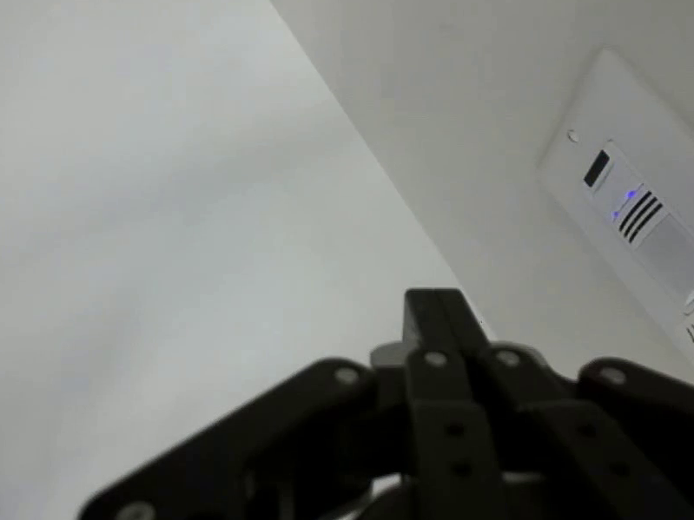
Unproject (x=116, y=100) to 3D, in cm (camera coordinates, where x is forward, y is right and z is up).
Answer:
(46.3, -17.0, 11.8)

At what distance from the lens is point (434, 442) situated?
0.10 metres

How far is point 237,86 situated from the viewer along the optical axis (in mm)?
483

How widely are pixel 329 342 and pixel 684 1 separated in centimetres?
26.4

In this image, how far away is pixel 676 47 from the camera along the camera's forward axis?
0.708ft

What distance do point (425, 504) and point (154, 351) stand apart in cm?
33.0

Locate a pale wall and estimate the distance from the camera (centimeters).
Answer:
(58, 165), 43.2 centimeters

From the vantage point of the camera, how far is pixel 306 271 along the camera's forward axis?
1.381ft

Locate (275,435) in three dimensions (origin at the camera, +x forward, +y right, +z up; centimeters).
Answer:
(10.2, -1.2, -2.8)

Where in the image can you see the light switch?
(682,224)

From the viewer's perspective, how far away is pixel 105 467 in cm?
35.3

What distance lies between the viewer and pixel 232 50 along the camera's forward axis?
1.635ft

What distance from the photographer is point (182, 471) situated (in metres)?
0.09

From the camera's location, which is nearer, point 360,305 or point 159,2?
point 360,305

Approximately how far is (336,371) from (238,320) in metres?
0.29

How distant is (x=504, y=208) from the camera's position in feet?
1.11

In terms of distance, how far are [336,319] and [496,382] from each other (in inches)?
11.43

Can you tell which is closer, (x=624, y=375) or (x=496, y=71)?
(x=624, y=375)

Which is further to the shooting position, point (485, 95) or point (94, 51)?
point (94, 51)
